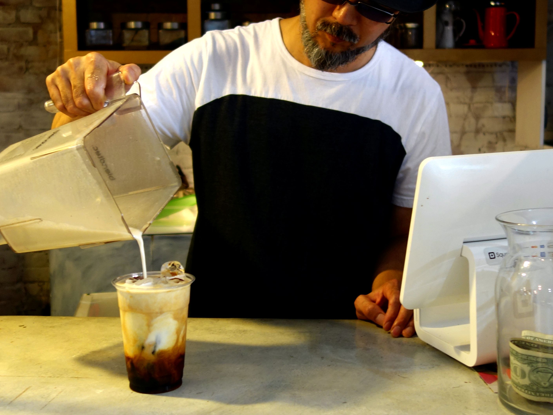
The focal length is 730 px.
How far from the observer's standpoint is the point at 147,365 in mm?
995

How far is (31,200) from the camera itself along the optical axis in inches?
40.6

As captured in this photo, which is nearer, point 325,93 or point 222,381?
point 222,381

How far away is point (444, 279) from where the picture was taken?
1106 mm

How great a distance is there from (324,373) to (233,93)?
0.83 metres

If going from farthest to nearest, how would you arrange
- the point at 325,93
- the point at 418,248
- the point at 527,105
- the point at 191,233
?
the point at 527,105, the point at 191,233, the point at 325,93, the point at 418,248

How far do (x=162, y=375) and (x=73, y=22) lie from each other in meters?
2.36

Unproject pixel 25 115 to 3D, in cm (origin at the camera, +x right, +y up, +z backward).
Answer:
(-117, 43, -342)

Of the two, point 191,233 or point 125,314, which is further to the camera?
point 191,233

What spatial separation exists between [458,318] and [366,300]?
18 cm

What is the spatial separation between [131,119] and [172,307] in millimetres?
351

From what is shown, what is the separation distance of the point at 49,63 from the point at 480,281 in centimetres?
281

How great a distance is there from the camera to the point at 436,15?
318 cm

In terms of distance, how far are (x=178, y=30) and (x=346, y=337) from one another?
2144 millimetres

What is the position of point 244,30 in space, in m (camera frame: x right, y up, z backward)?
(-0.08, 0.44, -1.79)

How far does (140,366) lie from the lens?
3.27 feet

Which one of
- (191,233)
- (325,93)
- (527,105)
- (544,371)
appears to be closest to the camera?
(544,371)

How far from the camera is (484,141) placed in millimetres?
3550

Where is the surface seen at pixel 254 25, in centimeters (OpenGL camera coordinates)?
(-6, 45, -180)

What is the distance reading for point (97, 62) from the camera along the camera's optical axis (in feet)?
3.93

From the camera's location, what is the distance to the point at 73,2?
9.92ft

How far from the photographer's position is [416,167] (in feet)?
5.62

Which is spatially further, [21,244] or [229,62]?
[229,62]
